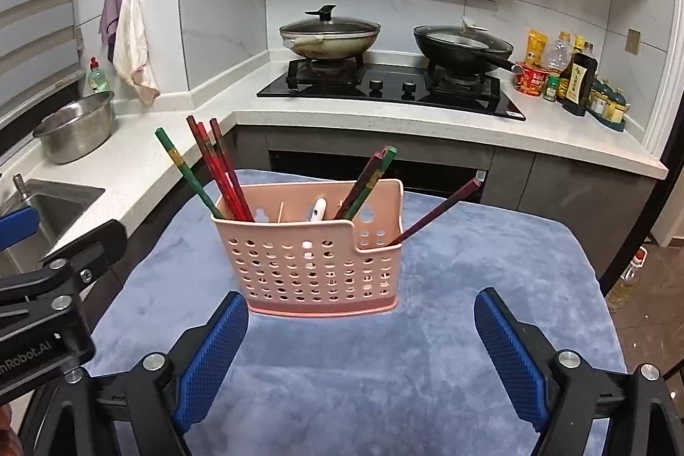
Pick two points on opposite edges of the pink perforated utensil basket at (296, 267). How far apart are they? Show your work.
Physical size ~ 17.6 cm
Edges: (227, 253), (401, 246)
Apparent size = sqrt((401 - 227)**2 + (253 - 246)**2) = 174 px
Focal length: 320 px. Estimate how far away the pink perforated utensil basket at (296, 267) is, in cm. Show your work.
Distance from the camera = focal length * physical size / apparent size = 320 * 17.6 / 174 = 32.4 cm
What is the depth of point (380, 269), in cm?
32.8
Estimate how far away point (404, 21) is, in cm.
108.1
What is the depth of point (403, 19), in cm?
107.7
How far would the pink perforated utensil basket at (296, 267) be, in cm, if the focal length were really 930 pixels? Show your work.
Distance from the camera = focal length * physical size / apparent size = 930 * 17.6 / 174 = 94.1 cm
